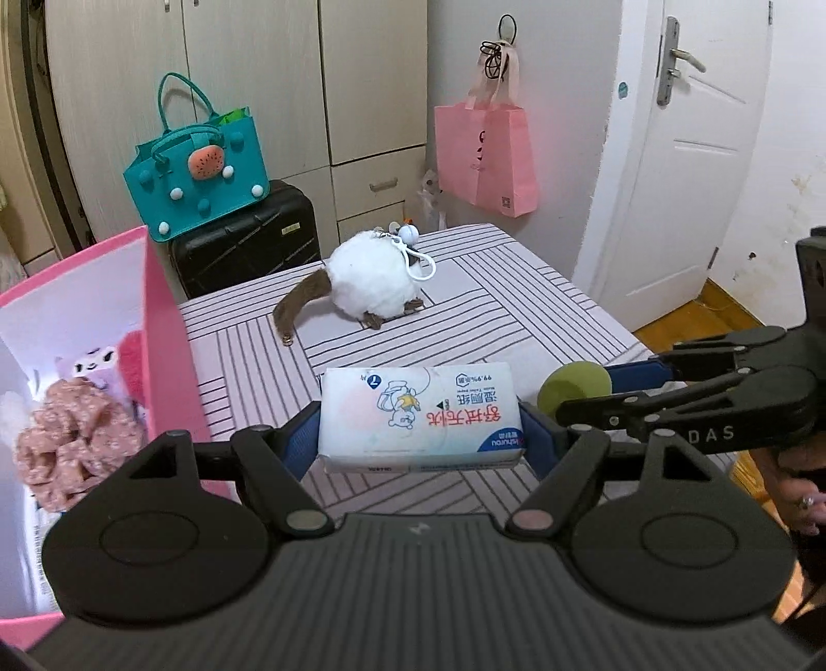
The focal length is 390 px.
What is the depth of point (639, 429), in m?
0.150
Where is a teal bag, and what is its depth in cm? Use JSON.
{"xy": [199, 173], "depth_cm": 64.3}
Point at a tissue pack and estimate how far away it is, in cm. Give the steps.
Position in the image: (440, 418)
Endpoints: (320, 421), (519, 415)
Size in the image = √((519 − 320)² + (421 − 415)²) = 199 px
Actual size ≈ 7.2 cm
Depth = focal length × actual size ÷ size in the image = 390 × 7.2 ÷ 199 = 14.1 cm
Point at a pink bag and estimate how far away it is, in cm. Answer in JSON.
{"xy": [483, 141], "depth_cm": 85.8}
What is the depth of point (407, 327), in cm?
33.2
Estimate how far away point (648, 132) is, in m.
0.675
